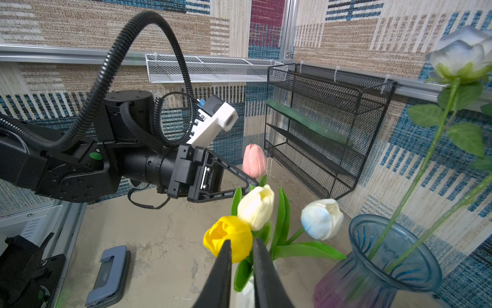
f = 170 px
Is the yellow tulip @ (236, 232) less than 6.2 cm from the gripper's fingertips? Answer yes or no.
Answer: yes
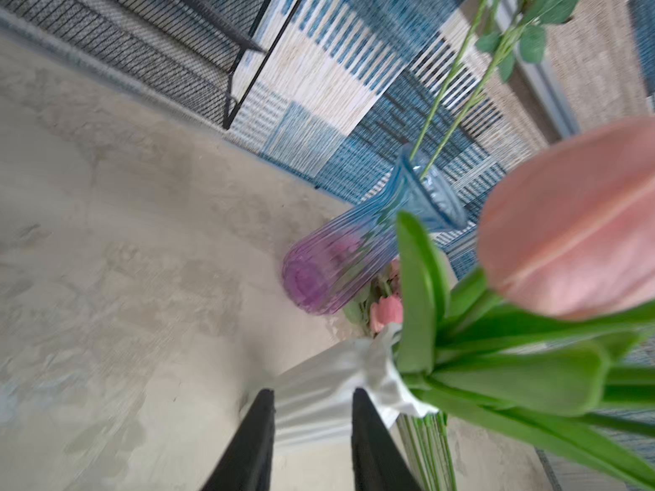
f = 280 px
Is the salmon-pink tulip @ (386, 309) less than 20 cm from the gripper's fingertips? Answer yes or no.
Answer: no
